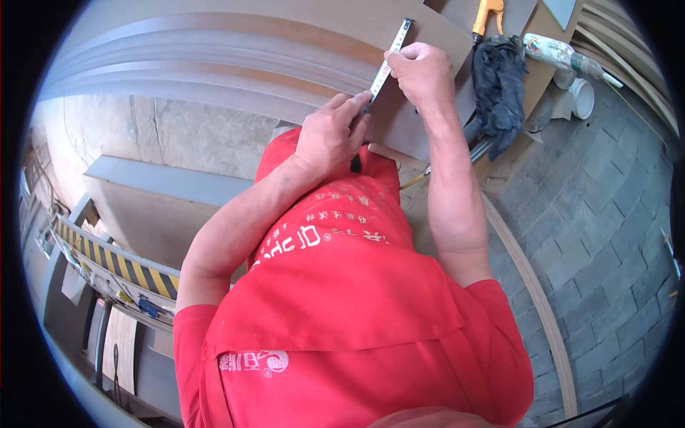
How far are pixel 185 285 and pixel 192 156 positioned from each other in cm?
154.2

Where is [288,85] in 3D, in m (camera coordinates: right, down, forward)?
(-0.110, -0.204, 0.308)

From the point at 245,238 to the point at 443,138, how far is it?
298 mm

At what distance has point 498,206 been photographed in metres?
1.736

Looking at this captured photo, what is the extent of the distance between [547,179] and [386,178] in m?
1.691

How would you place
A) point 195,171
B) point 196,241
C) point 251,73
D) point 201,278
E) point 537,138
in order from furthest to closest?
point 195,171
point 537,138
point 251,73
point 196,241
point 201,278

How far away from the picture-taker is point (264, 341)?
0.150 meters

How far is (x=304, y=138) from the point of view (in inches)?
12.10

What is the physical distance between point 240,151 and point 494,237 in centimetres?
222.1

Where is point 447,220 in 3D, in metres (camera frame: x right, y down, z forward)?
(0.142, 0.017, 0.316)

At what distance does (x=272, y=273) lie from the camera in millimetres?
221

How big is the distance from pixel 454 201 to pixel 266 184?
27.2 centimetres

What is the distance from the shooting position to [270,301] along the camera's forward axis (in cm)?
18.4

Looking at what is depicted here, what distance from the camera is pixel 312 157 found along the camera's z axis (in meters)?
0.303

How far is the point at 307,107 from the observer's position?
0.358 metres

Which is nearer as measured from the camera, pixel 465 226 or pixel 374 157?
pixel 465 226

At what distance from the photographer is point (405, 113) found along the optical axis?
402 mm

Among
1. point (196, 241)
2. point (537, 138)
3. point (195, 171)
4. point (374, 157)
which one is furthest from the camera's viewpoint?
point (195, 171)

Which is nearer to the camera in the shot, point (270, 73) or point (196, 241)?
point (196, 241)

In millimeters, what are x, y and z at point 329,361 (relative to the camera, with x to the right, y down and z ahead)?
(-21, 123, 146)

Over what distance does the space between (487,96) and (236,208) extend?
0.470 metres

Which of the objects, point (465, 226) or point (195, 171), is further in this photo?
point (195, 171)

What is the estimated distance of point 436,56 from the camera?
8.65 inches
